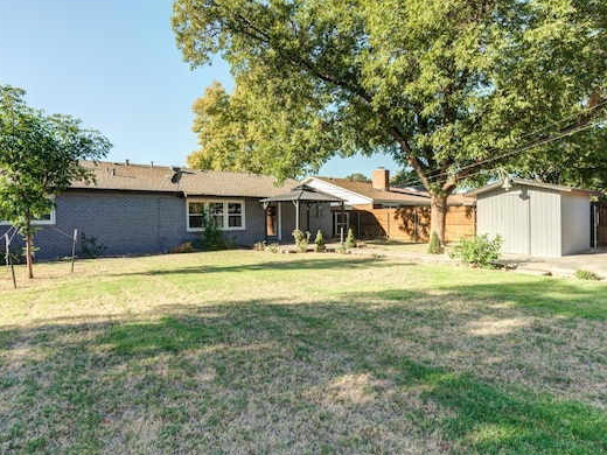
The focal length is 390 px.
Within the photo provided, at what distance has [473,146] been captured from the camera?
42.8 feet

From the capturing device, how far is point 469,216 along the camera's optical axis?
20.0m

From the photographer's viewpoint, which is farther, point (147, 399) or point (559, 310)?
point (559, 310)

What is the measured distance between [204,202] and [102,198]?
435cm

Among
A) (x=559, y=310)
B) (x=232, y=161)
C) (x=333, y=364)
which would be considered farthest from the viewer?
(x=232, y=161)

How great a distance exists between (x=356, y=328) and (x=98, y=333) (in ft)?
11.0

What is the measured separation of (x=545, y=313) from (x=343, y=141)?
11749 millimetres

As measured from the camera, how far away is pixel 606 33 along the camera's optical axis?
12.5 meters

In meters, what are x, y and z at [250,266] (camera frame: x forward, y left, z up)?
(11.62, 1.59, -1.17)

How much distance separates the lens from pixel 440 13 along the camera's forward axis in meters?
12.0

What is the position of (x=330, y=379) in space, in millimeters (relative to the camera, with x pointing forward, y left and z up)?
(3585, -255, -1405)

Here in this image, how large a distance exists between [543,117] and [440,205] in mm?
5010

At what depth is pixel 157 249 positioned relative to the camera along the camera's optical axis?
16.7 m

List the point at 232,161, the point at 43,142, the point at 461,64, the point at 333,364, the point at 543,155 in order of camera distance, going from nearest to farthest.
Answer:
1. the point at 333,364
2. the point at 43,142
3. the point at 461,64
4. the point at 543,155
5. the point at 232,161

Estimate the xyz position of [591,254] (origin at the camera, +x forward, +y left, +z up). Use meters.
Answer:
(13.62, -10.26, -0.98)

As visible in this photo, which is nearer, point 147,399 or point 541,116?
point 147,399

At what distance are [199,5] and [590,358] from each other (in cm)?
1565

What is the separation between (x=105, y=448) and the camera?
8.53 feet

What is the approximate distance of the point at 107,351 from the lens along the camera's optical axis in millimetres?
4369

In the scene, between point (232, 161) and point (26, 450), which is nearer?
point (26, 450)

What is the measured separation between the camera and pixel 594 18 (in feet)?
41.6

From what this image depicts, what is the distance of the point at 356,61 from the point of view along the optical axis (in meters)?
14.2

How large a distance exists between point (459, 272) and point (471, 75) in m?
8.11
